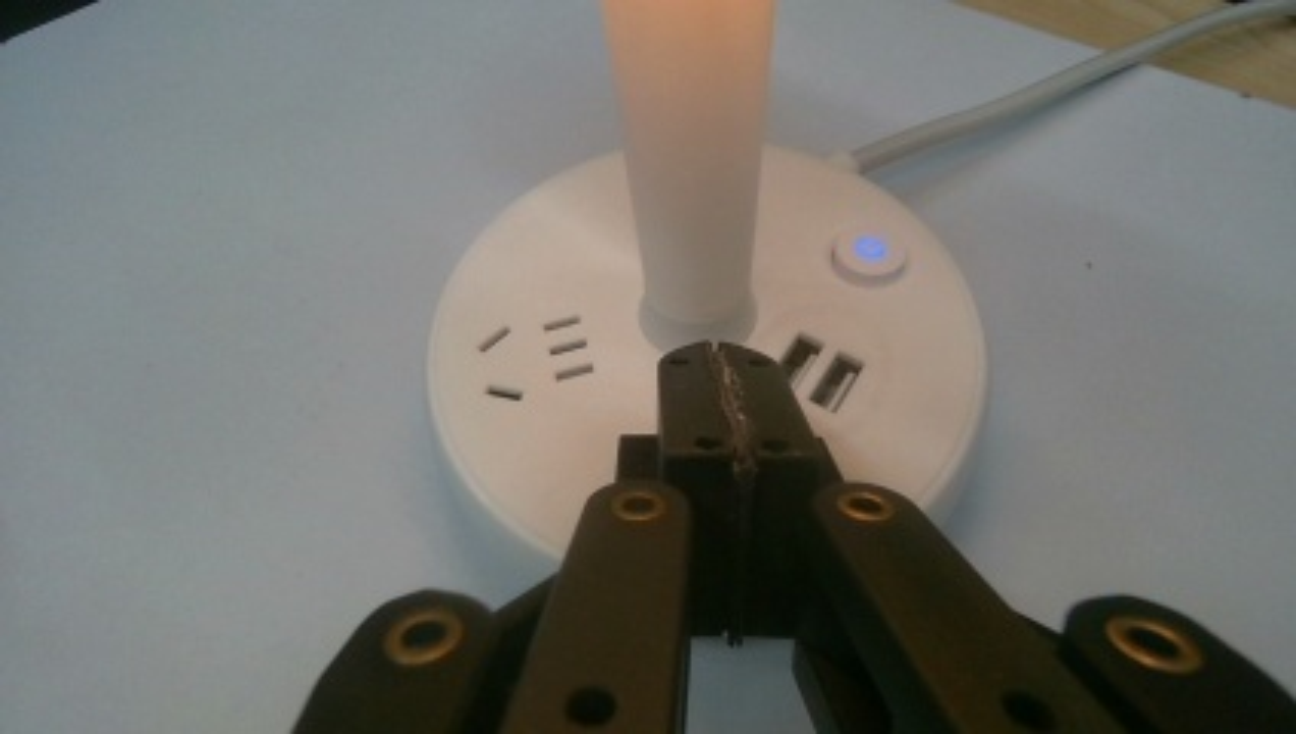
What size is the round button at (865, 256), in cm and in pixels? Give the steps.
Actual span ≈ 1.5 cm
Edges: (832, 256), (906, 256)
Span in the image = 906 - 832 = 74 px
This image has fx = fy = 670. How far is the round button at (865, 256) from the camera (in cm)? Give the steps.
Depth = focal length * actual span / span in the image = 670 * 1.5 / 74 = 13.6 cm
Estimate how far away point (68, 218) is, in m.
0.213
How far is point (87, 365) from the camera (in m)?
0.179
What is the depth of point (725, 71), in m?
0.071
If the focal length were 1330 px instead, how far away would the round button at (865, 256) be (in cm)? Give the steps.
Depth = focal length * actual span / span in the image = 1330 * 1.5 / 74 = 27.0 cm
